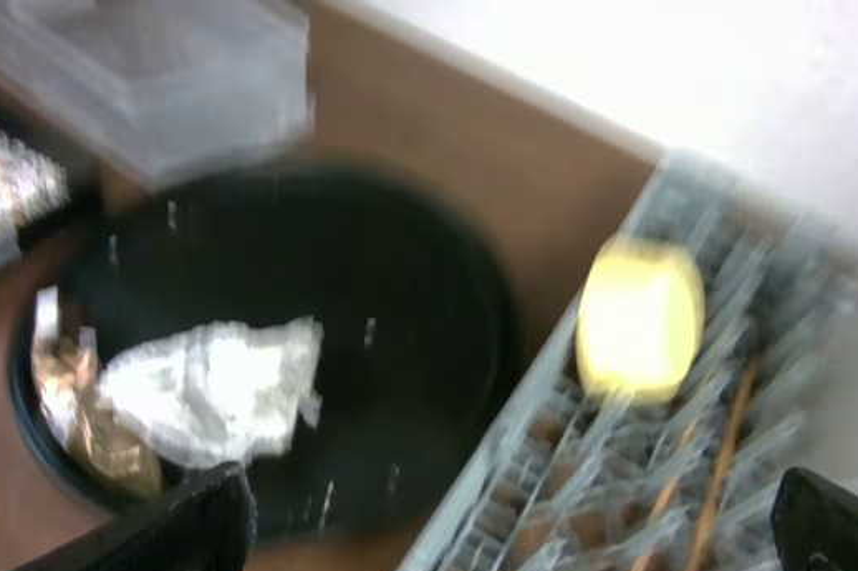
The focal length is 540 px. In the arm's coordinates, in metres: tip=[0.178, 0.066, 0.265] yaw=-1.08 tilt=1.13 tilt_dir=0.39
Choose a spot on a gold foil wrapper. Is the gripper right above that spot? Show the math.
Gold foil wrapper: pixel (103, 446)
Where the gripper would land: below the image
Offset right in the image ~ -0.194 m
Offset up in the image ~ 0.098 m
Image right, in the arm's axes = (cos(yaw), sin(yaw)) = (cos(-1.08), sin(-1.08)) = (0.471, -0.882)
Image up, in the arm's axes = (-sin(yaw), cos(yaw)) = (0.882, 0.471)
Move = offset right * image right + offset up * image up = -0.194 * (0.471, -0.882) + 0.098 * (0.882, 0.471) = (-0.005, 0.217) m
Target = tip + move = (0.178, 0.066) + (-0.005, 0.217) = (0.173, 0.283) m
Length of the move = sqrt((-0.005)**2 + 0.217**2) = 0.217 m
Lined up (within 0.02 m)? 0.217 >= 0.02, so no
